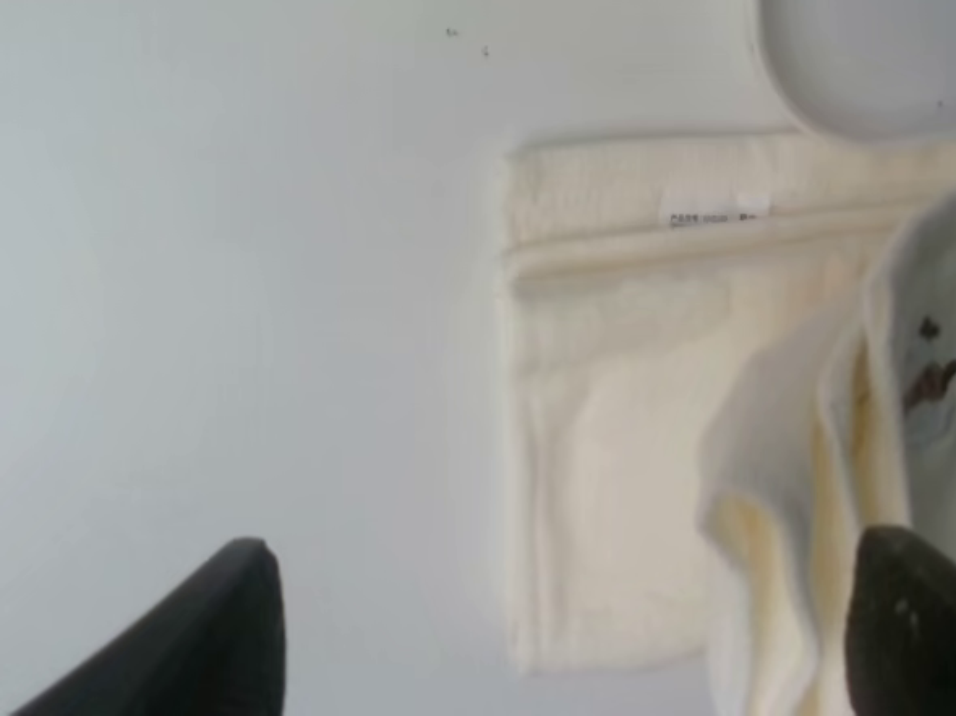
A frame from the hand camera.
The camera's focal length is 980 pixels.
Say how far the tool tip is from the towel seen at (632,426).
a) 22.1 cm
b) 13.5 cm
b)
